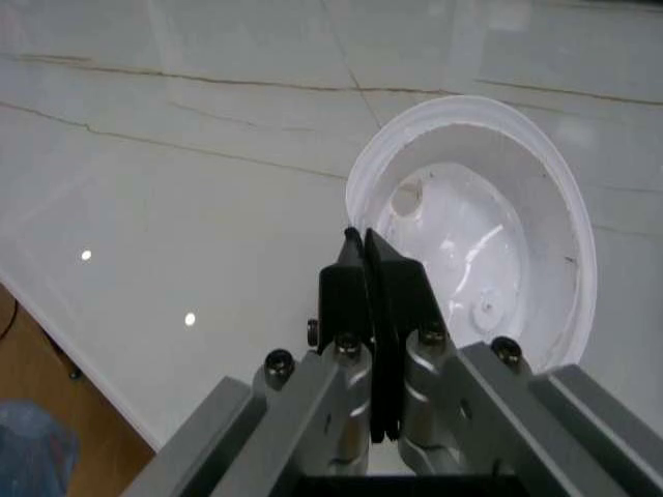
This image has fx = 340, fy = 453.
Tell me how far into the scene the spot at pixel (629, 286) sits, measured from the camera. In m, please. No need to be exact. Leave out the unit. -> 0.18
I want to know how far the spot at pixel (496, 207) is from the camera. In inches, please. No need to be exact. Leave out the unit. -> 6
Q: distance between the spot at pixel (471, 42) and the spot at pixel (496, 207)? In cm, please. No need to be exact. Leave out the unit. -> 27
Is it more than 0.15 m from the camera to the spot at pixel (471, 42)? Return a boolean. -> True
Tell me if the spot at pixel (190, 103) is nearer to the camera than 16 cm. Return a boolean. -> False
